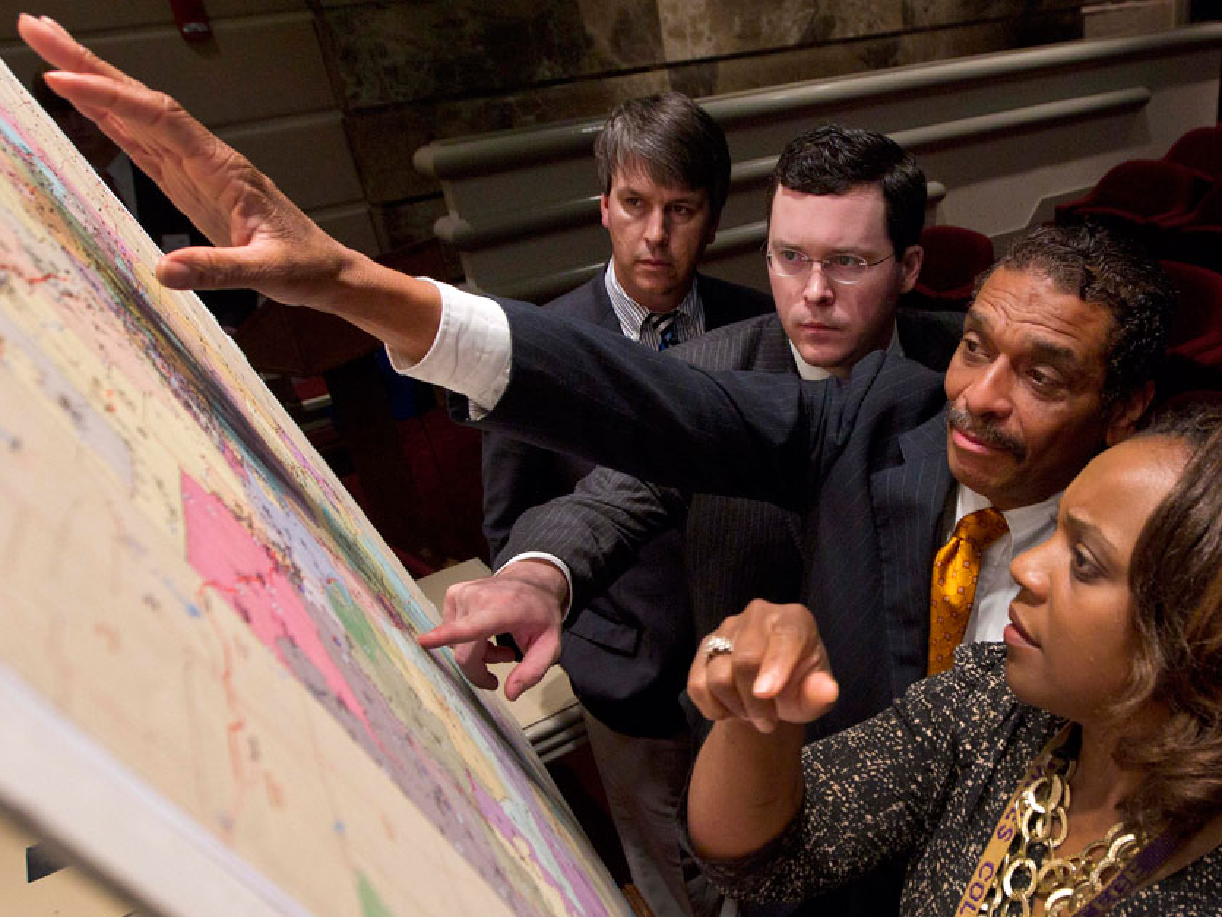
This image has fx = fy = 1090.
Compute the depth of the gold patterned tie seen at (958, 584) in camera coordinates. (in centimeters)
91.8 cm
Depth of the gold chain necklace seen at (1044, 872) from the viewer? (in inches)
29.4 in
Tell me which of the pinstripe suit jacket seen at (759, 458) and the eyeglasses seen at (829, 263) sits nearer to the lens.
the pinstripe suit jacket
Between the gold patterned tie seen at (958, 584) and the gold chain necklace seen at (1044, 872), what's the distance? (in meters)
0.254 m
